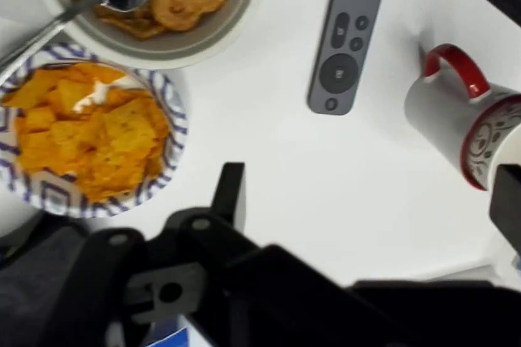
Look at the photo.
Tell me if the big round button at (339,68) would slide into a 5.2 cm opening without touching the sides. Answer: yep
